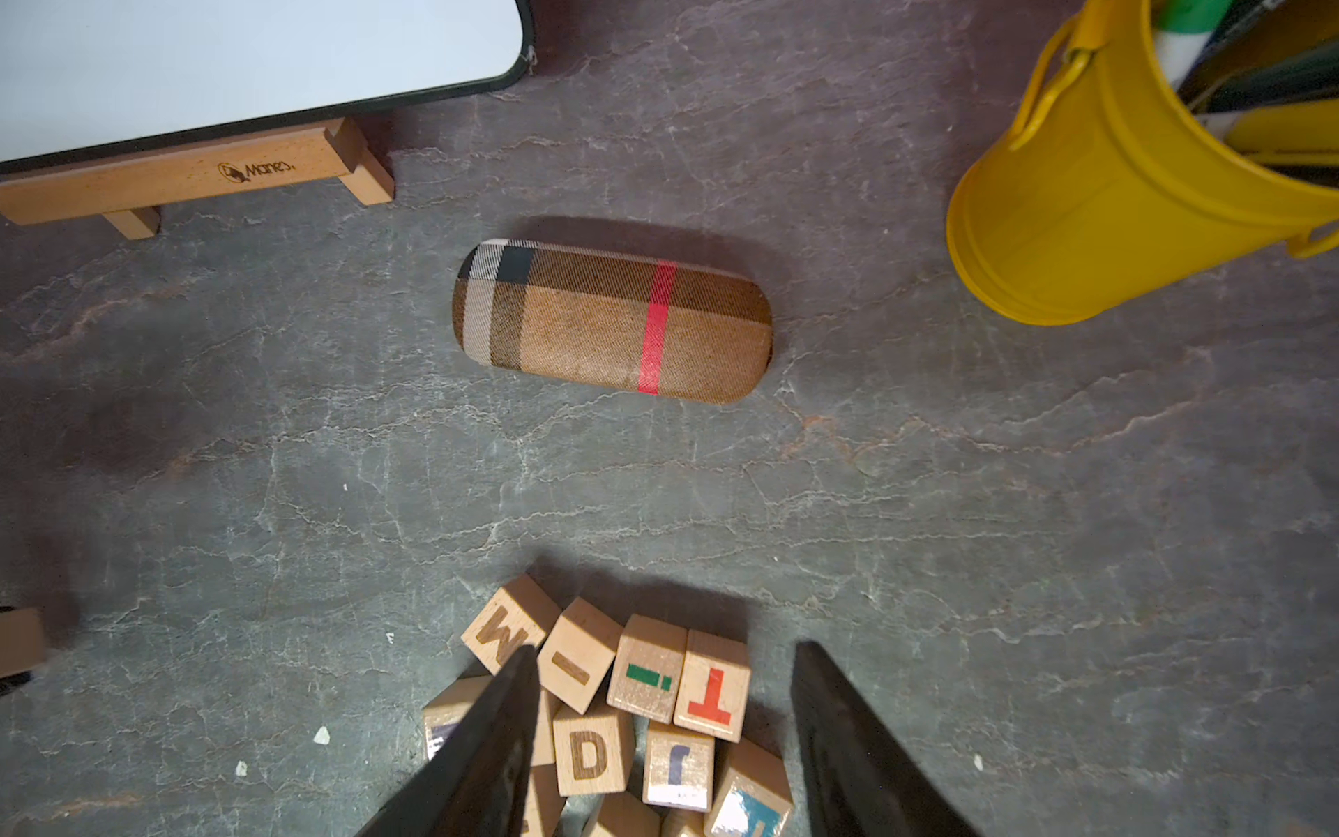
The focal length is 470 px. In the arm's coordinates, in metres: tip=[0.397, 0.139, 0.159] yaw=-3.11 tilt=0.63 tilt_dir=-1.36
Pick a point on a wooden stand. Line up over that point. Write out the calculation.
Wooden stand: pixel (196, 169)
Spot straight below the gripper: (700, 567)
Offset right in the image ≈ -0.245 m
Offset up in the image ≈ 0.178 m
Image right, in the arm's axes = (cos(yaw), sin(yaw)) = (cos(-3.11), sin(-3.11)) = (-1.000, -0.032)
Image up, in the arm's axes = (-sin(yaw), cos(yaw)) = (0.032, -1.000)
Move = offset right × image right + offset up × image up = -0.245 × (-1.000, -0.032) + 0.178 × (0.032, -1.000) = (0.251, -0.170) m
Goal = tip + move = (0.397, 0.139) + (0.251, -0.170) = (0.648, -0.031) m
Distance to move = √(0.251² + (-0.170)²) = 0.303 m
Lined up to begin with (within 0.02 m)? 0.303 ≥ 0.02, so no
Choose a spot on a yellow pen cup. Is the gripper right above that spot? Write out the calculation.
Yellow pen cup: pixel (1102, 202)
Spot straight below the gripper: (700, 567)
Offset right in the image ≈ 0.141 m
Offset up in the image ≈ 0.127 m
Image right, in the arm's axes = (cos(yaw), sin(yaw)) = (cos(-3.11), sin(-3.11)) = (-1.000, -0.032)
Image up, in the arm's axes = (-sin(yaw), cos(yaw)) = (0.032, -1.000)
Move = offset right × image right + offset up × image up = 0.141 × (-1.000, -0.032) + 0.127 × (0.032, -1.000) = (-0.137, -0.132) m
Goal = tip + move = (0.397, 0.139) + (-0.137, -0.132) = (0.260, 0.007) m
Distance to move = √((-0.137)² + (-0.132)²) = 0.190 m
Lined up (within 0.02 m)? 0.190 ≥ 0.02, so no
